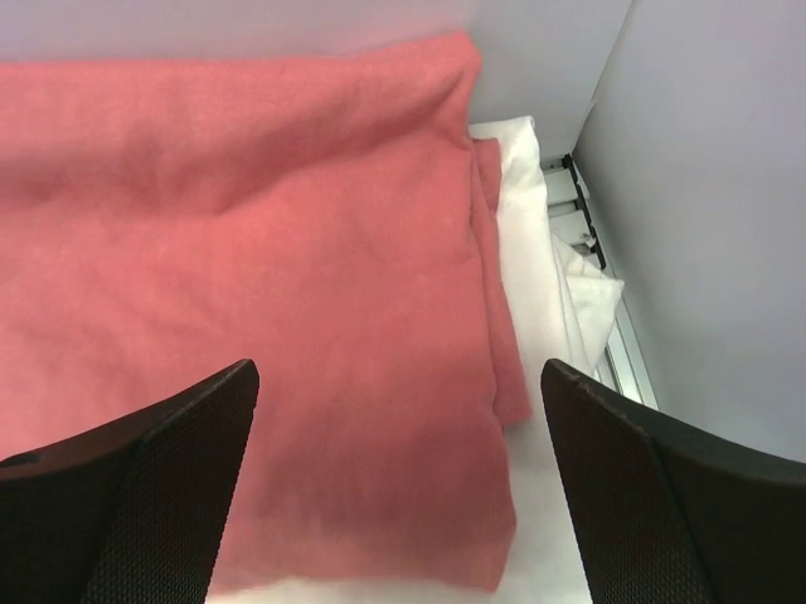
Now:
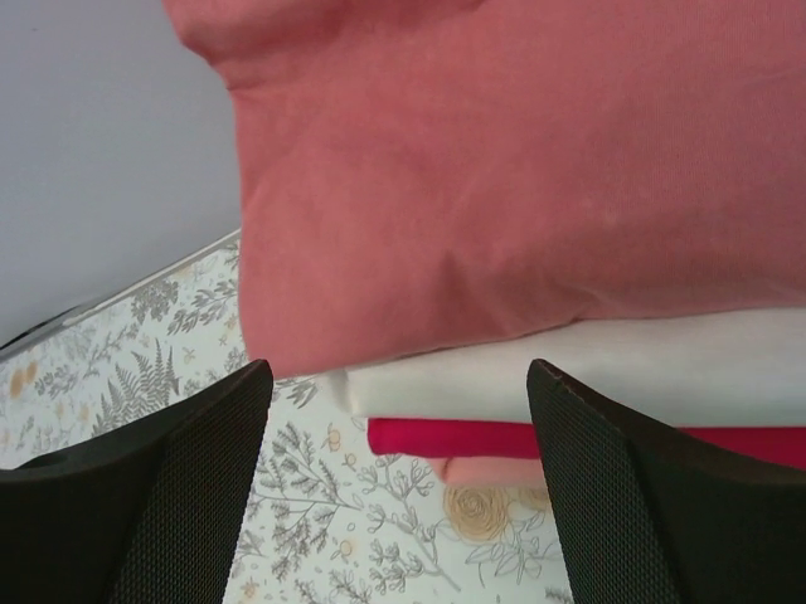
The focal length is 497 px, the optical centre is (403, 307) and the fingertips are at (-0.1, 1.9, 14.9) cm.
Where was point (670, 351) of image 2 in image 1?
out of view
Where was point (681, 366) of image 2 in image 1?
out of view
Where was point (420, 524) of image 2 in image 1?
out of view
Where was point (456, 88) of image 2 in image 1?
[189, 296]
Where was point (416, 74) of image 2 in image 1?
[144, 266]
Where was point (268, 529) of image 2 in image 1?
out of view
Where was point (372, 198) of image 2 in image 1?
[66, 420]
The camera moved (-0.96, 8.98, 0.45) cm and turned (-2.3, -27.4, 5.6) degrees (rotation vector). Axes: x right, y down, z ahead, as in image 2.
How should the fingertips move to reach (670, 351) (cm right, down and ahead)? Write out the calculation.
In image 1: out of view, so can't triangulate
Depth ≈ 16.6 cm
Right of the camera = (x − centre x) × depth / focal length = (670 − 403) × 16.6 / 497 = 8.9 cm
Down from the camera = (y − centre y) × depth / focal length = (351 − 307) × 16.6 / 497 = 1.5 cm
From the fingertips = (right, down, depth) − fingertips = (8.9, 1.5, 16.6) − (-0.1, 1.9, 14.9) = (9.0, -0.4, 1.7) cm
Between the fingers? no
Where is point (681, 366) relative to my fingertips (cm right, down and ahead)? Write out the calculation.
In image 1: out of view, so can't triangulate
Depth ≈ 16.5 cm
Right of the camera ≈ 9.4 cm
Down from the camera ≈ 2.0 cm
From the fingertips = (right, down, depth) − fingertips = (9.4, 2.0, 16.5) − (-0.1, 1.9, 14.9) = (9.5, 0.1, 1.6) cm
Between the fingers? no
